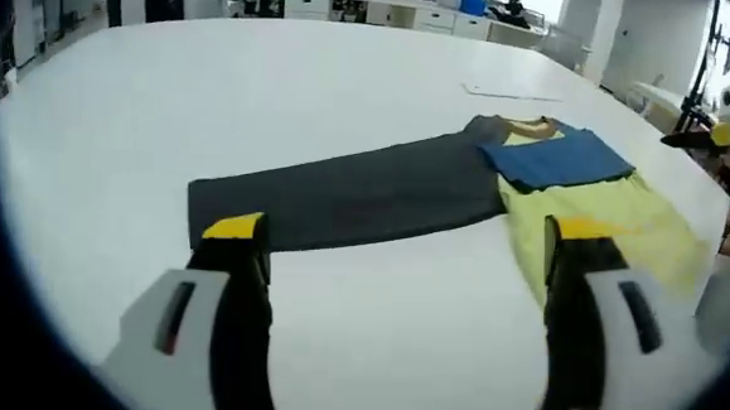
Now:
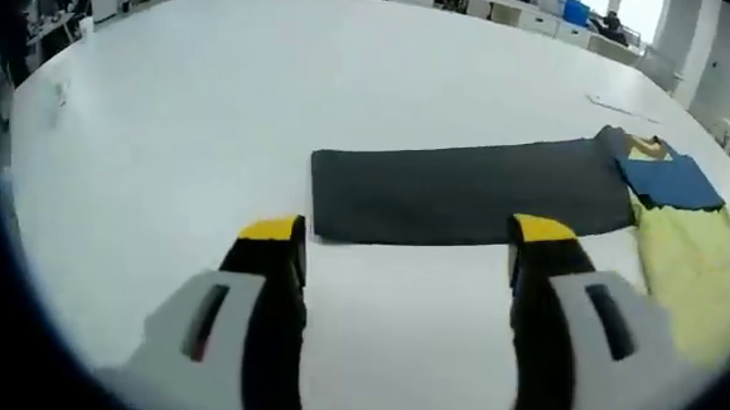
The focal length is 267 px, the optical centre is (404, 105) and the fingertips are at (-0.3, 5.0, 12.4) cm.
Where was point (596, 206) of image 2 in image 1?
[468, 197]
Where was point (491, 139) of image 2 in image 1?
[358, 146]
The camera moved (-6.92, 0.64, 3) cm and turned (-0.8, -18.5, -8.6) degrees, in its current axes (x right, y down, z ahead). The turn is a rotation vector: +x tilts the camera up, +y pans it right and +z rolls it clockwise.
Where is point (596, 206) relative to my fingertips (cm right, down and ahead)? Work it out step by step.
Match in image 1: (468, 197)
Lens distortion: too large to triangulate
Depth ≈ 20.0 cm
Right of the camera ≈ 19.2 cm
Down from the camera ≈ 10.0 cm
From the fingertips = (right, down, depth) - fingertips = (19.2, 10.0, 20.0) - (-0.3, 5.0, 12.4) = (19.5, 5.0, 7.6) cm
Between the fingers? no
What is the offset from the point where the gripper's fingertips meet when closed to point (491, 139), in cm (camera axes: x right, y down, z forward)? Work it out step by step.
Match in image 1: (358, 146)
Lens distortion: too large to triangulate
Depth ≈ 28.2 cm
Right of the camera ≈ 9.6 cm
Down from the camera ≈ 3.7 cm
From the fingertips = (right, down, depth) - fingertips = (9.6, 3.7, 28.2) - (-0.3, 5.0, 12.4) = (9.9, -1.3, 15.8) cm
Between the fingers? no
